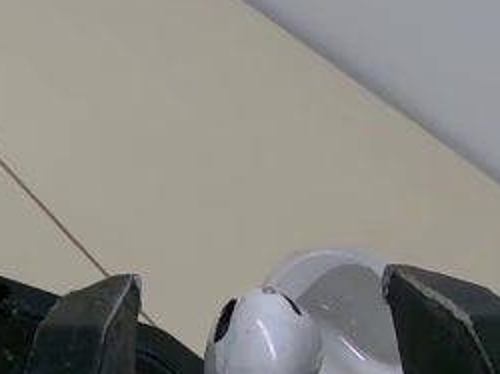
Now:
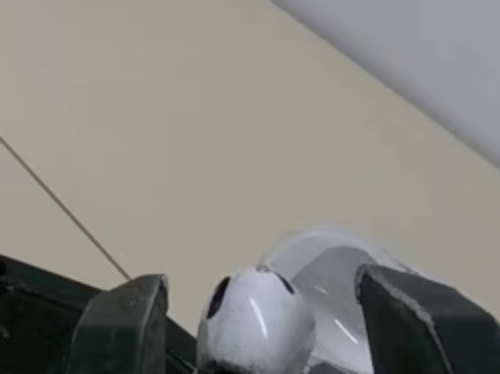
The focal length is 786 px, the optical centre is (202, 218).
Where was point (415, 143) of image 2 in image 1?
[411, 153]
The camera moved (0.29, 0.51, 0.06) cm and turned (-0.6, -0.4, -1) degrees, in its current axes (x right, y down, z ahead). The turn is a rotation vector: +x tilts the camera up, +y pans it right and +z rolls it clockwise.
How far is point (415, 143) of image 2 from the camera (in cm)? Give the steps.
Match in image 1: (411, 153)
Lens distortion: small
With the camera's turn undone = (411, 153) rotated by (0.6, 0.4, 1) degrees = (418, 148)
Shift in y = 148 - 143 = 5 px, too small to triangulate
Depth ≈ 63.9 cm
